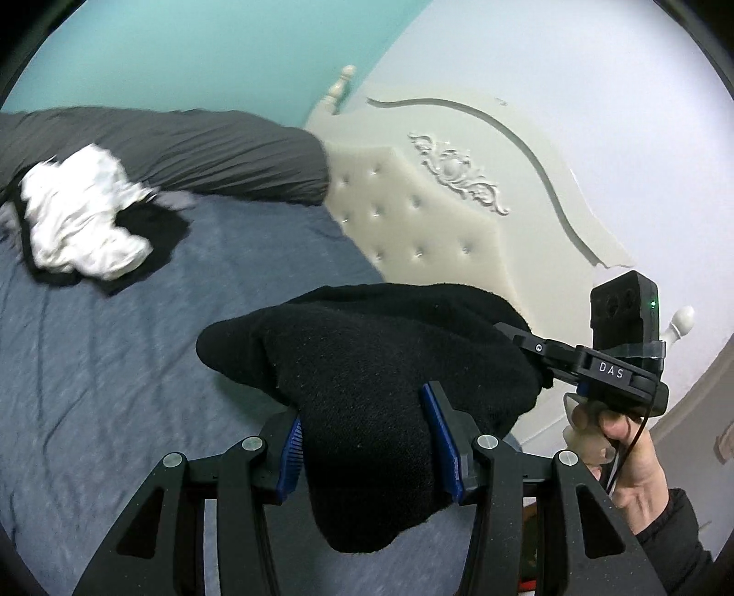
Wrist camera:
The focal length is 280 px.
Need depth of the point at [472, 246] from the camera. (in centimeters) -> 64.4 cm
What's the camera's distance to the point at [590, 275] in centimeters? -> 47.1 cm
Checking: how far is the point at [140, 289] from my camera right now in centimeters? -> 39.0 cm
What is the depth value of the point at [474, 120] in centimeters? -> 59.1 cm
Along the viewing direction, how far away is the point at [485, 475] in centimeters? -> 6.2 cm
